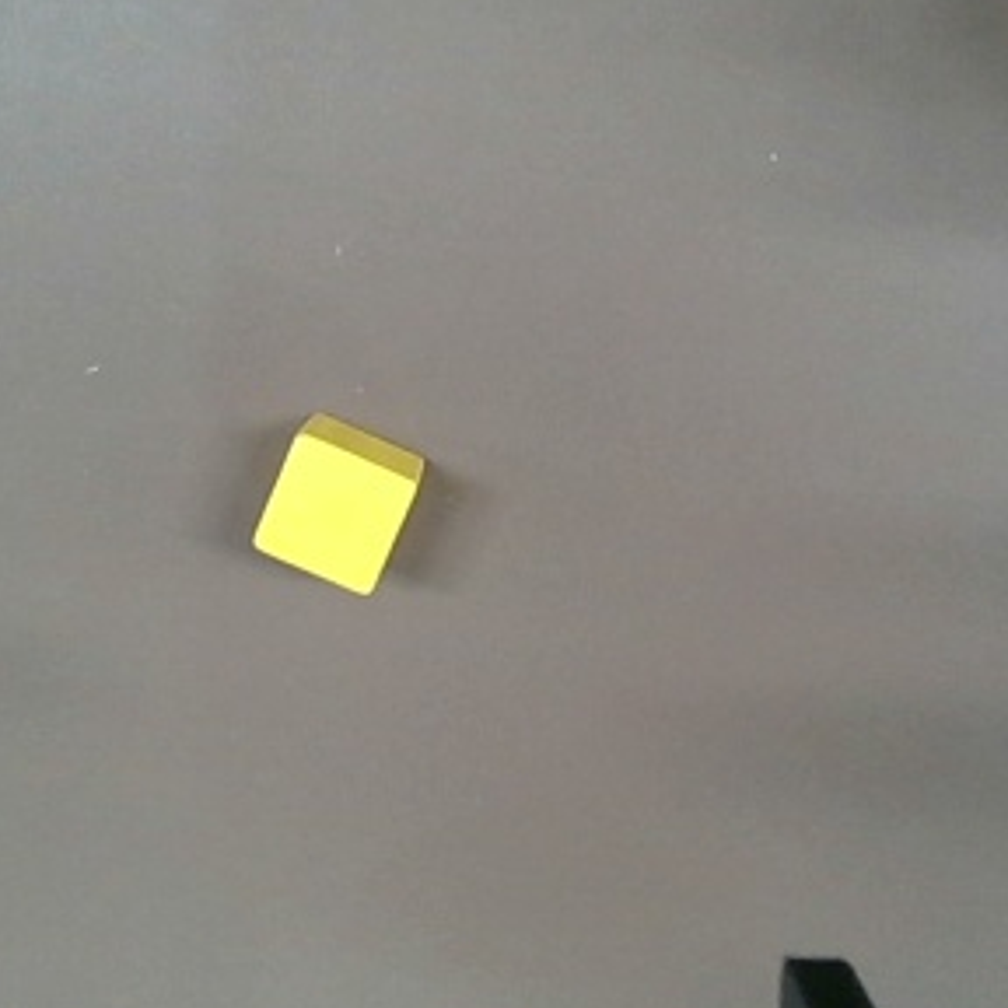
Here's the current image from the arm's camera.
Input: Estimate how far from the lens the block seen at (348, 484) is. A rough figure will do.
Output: 20 inches.
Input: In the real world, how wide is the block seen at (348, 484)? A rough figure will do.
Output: 2 inches.
